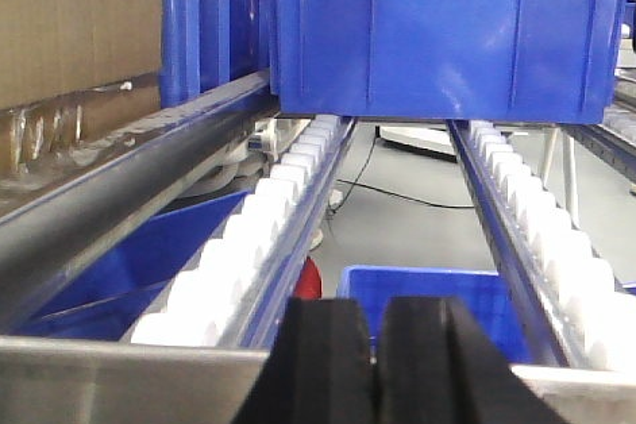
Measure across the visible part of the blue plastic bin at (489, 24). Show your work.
Physical size: about 32.8 cm
Edges: (270, 18), (619, 28)
Size in pixels = sqrt((619 - 270)^2 + (28 - 18)^2) = 349 px
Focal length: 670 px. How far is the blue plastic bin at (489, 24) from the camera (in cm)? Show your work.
Depth = focal length * physical size / size in pixels = 670 * 32.8 / 349 = 63.0 cm
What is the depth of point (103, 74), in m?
0.45
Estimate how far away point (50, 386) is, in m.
0.17
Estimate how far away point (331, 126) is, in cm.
61.8
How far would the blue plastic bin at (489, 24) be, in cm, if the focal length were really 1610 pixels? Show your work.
Depth = focal length * physical size / size in pixels = 1610 * 32.8 / 349 = 151.3 cm
